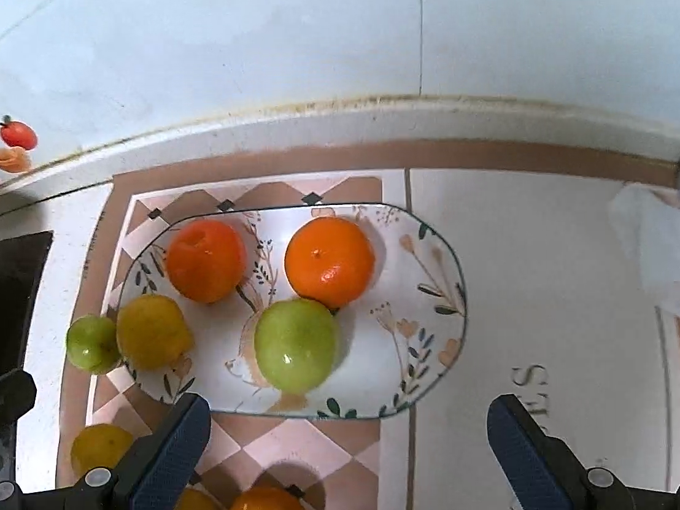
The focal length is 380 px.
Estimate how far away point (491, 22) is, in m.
0.210
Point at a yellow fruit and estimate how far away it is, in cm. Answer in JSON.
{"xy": [153, 332], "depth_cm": 24.0}
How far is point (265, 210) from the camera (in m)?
0.292
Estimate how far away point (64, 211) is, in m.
0.376
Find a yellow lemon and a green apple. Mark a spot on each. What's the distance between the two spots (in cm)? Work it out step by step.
Yellow lemon: at (99, 446), depth: about 21.9 cm
Green apple: at (296, 332), depth: about 22.4 cm
Offset in the image plane: about 17.6 cm
Depth offset = 22.4 - 21.9 = 0.5 cm
Straight-line distance = sqrt(offset in the image plane^2 + depth offset^2) = sqrt(17.6^2 + 0.5^2) = 17.6 cm
